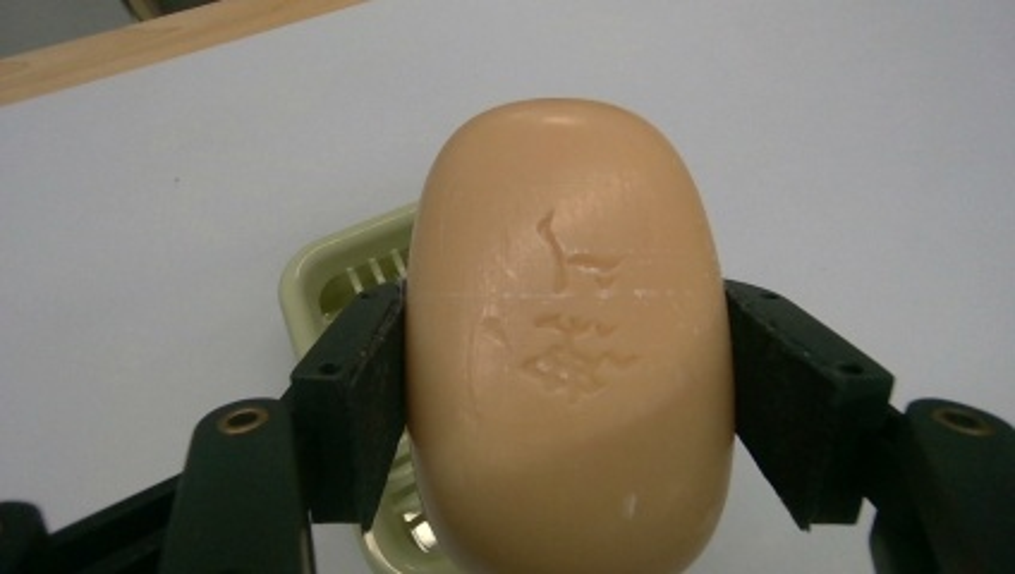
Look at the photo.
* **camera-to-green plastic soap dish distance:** 18.7 cm
